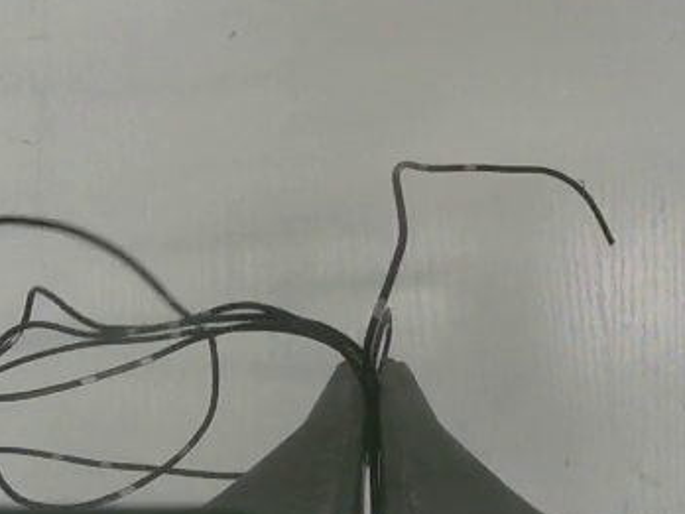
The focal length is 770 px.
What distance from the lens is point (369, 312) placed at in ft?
1.022

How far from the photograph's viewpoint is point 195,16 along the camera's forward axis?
333 mm

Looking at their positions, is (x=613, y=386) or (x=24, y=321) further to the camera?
(x=24, y=321)

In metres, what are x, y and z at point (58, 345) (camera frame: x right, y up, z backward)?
(-0.123, -0.038, -0.336)

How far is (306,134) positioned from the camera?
12.63 inches

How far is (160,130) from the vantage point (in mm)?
333

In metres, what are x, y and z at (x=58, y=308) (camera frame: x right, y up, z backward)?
(-0.123, -0.022, -0.337)

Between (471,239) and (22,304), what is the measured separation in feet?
0.643

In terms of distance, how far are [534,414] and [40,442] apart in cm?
21.1

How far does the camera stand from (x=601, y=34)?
302 millimetres

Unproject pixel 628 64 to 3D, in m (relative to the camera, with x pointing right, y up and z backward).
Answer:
(0.113, 0.076, -0.299)

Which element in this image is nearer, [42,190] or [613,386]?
[613,386]

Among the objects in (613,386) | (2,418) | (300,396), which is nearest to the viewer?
(613,386)

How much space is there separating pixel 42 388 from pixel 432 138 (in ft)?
0.652

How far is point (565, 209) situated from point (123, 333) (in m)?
0.191

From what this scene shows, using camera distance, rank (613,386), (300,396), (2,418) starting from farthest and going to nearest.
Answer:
(2,418) > (300,396) > (613,386)

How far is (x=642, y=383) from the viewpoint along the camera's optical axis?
29.1cm

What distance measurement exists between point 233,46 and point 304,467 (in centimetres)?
26.7

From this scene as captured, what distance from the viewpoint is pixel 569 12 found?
0.998 ft

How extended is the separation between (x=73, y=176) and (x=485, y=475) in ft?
0.949

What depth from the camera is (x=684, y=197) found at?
0.958 feet

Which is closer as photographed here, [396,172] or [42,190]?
[396,172]

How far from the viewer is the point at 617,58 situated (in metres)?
0.300
